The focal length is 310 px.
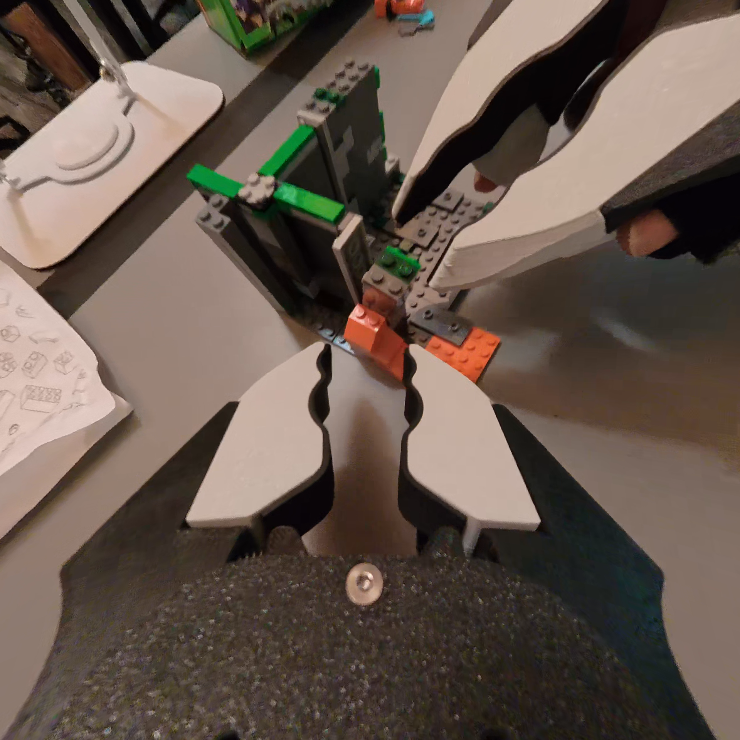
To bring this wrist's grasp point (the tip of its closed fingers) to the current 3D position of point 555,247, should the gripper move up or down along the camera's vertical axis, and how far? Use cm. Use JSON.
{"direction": "up", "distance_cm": 2.8}

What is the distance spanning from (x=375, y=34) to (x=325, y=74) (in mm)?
65

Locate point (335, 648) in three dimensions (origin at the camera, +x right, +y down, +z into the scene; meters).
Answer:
(-0.005, 0.038, 0.042)

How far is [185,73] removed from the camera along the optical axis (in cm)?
31.0

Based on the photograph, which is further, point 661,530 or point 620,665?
point 661,530

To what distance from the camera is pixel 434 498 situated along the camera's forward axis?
0.067m

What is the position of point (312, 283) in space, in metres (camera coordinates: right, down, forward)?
(-0.033, -0.050, 0.179)

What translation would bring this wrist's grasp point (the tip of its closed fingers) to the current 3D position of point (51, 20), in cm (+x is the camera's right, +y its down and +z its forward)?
(-112.5, -122.8, 95.4)

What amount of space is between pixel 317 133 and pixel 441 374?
12.8cm

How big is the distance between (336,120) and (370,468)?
0.554 feet

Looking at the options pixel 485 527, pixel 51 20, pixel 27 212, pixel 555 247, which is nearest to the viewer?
pixel 485 527

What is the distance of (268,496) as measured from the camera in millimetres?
66

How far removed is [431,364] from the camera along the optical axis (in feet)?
0.366

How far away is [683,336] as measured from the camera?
0.513 feet

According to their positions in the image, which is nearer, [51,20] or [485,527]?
[485,527]

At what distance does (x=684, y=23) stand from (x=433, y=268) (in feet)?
0.367

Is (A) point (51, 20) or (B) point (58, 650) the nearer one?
(B) point (58, 650)

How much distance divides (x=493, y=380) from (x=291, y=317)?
0.124 metres

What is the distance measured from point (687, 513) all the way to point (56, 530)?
12.29 inches

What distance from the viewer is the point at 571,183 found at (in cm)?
8.5

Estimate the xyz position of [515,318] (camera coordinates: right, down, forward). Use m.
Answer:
(0.081, -0.029, 0.173)

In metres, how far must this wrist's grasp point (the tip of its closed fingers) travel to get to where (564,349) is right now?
0.105

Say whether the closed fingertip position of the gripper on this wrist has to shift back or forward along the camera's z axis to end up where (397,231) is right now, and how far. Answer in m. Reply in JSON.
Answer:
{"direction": "forward", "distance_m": 0.054}

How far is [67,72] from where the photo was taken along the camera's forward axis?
1655 mm

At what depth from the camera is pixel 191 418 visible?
18.3 centimetres

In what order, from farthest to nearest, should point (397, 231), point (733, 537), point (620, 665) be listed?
1. point (397, 231)
2. point (733, 537)
3. point (620, 665)

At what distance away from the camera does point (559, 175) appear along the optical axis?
87mm
